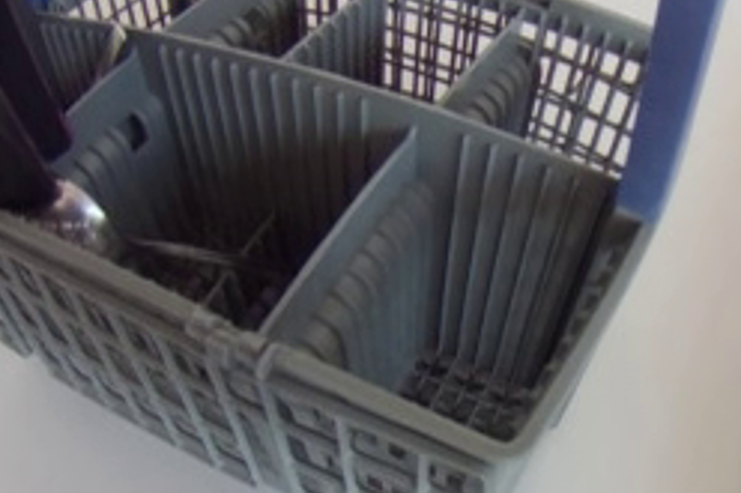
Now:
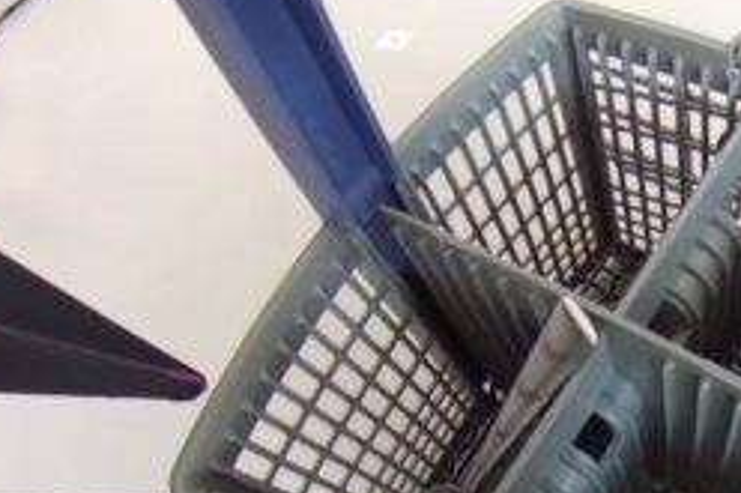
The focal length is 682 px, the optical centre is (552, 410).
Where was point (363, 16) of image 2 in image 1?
out of view
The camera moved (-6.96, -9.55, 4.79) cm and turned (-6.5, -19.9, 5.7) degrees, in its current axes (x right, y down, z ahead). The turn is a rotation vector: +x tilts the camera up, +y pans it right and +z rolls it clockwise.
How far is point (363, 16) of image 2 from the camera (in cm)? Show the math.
Same point in image 1: out of view, so can't triangulate
Depth by eye: about 34.4 cm
